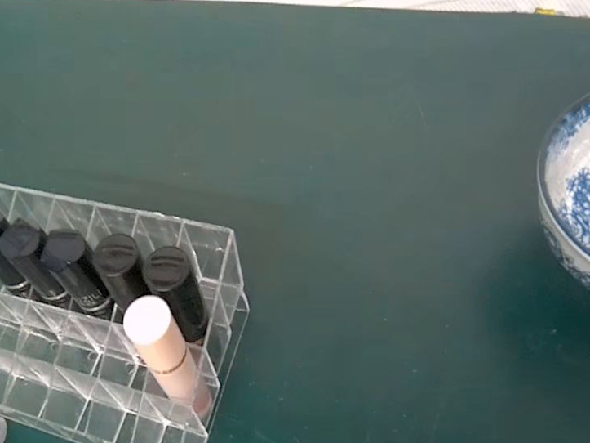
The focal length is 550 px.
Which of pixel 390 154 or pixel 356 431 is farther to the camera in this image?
pixel 390 154

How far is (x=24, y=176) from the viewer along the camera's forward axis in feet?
1.243

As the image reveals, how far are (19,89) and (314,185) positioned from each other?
0.254 metres

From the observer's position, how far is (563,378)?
0.292 metres

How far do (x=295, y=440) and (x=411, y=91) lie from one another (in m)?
0.238

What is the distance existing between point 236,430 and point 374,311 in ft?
0.321

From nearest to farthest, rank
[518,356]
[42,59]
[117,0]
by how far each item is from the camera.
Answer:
[518,356] → [42,59] → [117,0]

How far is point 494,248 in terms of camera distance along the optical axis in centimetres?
33.6

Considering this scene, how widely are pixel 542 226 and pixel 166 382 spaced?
9.04 inches

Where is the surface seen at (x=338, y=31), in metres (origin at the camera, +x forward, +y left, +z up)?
(0.446, -0.026, 0.127)

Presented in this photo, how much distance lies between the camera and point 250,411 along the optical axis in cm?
28.2

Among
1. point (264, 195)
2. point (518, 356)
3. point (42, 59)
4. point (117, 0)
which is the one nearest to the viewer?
point (518, 356)

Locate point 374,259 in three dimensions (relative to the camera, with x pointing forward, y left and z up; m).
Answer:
(0.333, -0.044, -0.023)

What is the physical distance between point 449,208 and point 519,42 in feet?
0.459

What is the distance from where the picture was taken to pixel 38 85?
1.414ft

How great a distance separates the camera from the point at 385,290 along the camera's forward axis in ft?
1.055

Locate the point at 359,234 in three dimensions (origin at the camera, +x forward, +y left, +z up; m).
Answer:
(0.343, -0.036, -0.010)

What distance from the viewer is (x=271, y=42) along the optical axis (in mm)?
443

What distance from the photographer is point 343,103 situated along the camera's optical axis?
405 mm

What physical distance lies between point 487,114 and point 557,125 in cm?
8.8

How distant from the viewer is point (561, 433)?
0.907ft

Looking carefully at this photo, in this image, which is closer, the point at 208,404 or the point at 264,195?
the point at 208,404

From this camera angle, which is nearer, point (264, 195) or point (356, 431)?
point (356, 431)
